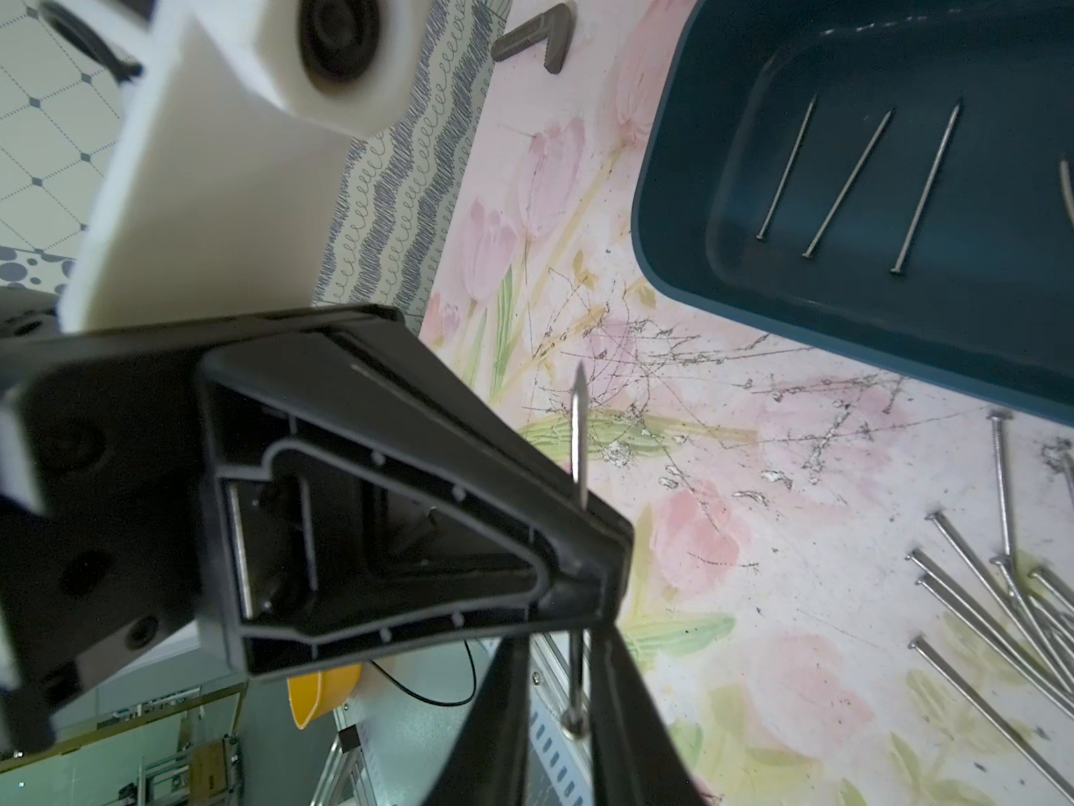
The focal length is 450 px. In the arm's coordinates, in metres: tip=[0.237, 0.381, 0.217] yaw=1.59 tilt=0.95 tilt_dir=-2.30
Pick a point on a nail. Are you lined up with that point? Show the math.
Nail: at (809, 253)
Where the gripper would land if it went straight down: (837, 535)
Offset right in the image ≈ -0.002 m
Offset up in the image ≈ 0.140 m
Image right, in the arm's axes = (cos(yaw), sin(yaw)) = (cos(1.59), sin(1.59)) = (-0.019, 1.000)
Image up, in the arm's axes = (-sin(yaw), cos(yaw)) = (-1.000, -0.019)
Move = offset right × image right + offset up × image up = -0.002 × (-0.019, 1.000) + 0.140 × (-1.000, -0.019) = (-0.140, -0.005) m
Goal = tip + move = (0.237, 0.381) + (-0.140, -0.005) = (0.097, 0.376) m
Distance to move = √((-0.140)² + (-0.005)²) = 0.140 m
Lined up (within 0.02 m)? 0.140 ≥ 0.02, so no
